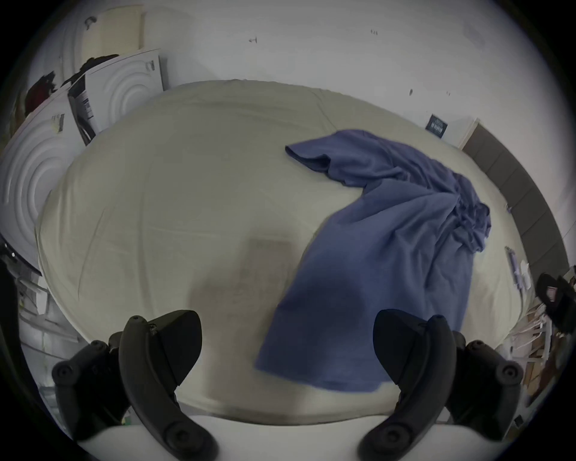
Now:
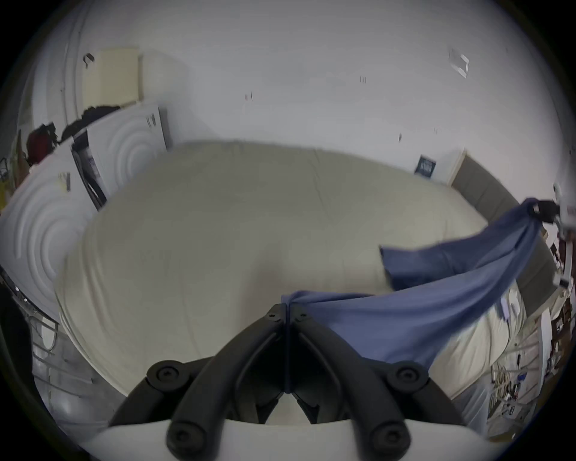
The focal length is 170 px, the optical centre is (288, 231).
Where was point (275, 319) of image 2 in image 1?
on the gripper
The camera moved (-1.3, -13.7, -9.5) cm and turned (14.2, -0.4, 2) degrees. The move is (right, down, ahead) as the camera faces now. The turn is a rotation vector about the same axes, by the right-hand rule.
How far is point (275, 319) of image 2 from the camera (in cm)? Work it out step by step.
Same point in image 1: it moves with the camera, so can't triangulate
Depth by eye ~ 9.0 cm
